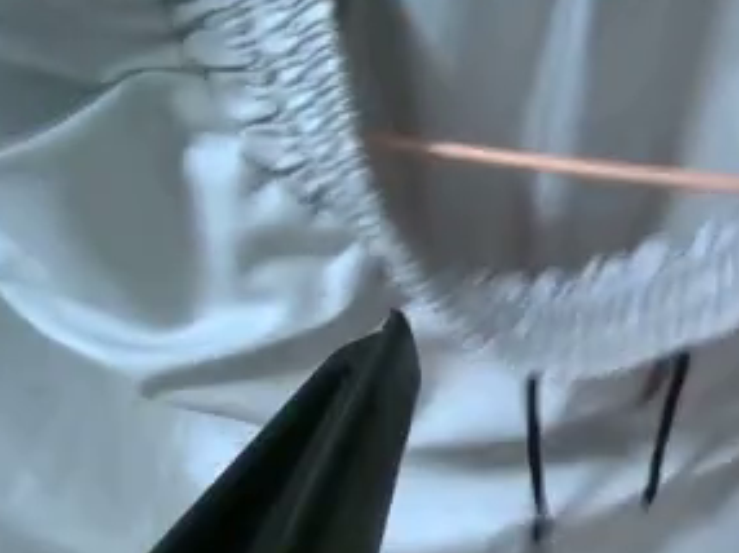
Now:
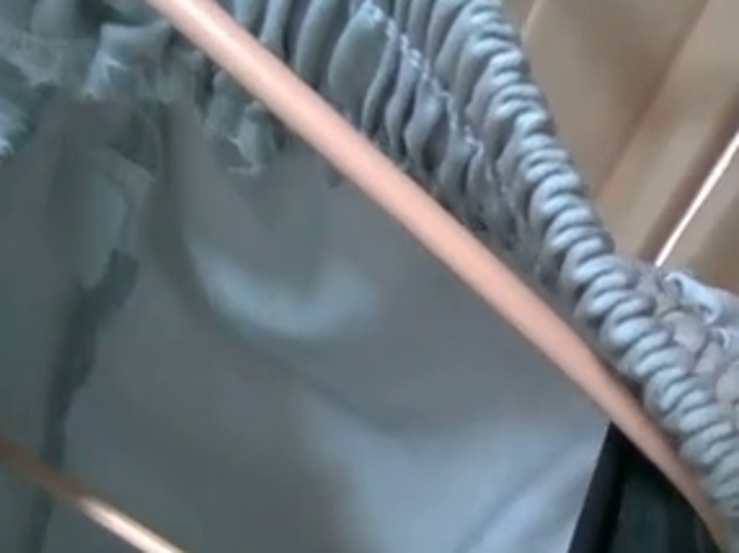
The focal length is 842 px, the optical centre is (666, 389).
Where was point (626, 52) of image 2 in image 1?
out of view
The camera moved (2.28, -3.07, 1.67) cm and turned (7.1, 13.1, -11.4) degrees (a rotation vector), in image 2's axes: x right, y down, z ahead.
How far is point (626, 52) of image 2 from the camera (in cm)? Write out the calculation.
Same point in image 1: out of view, so can't triangulate
Estimated depth ≈ 59.7 cm
